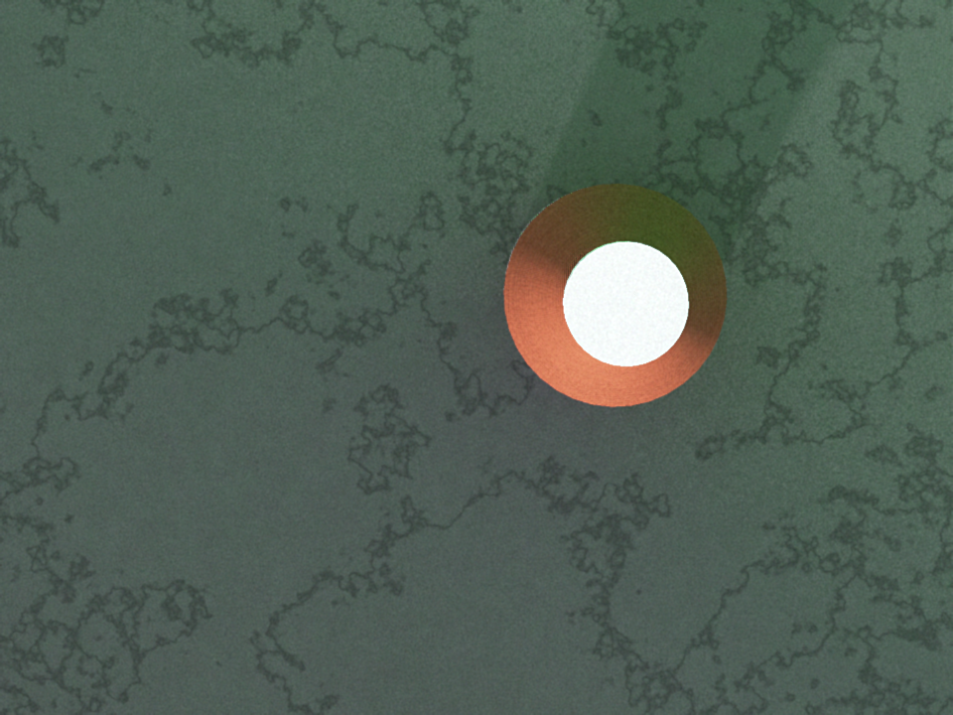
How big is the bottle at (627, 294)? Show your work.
Real size ≈ 5.9 cm
Edges: (504, 294), (726, 294)
Size in pixels = 726 - 504 = 222 px
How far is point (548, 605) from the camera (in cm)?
105.8
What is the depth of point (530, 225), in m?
0.914
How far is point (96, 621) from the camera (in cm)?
106.0
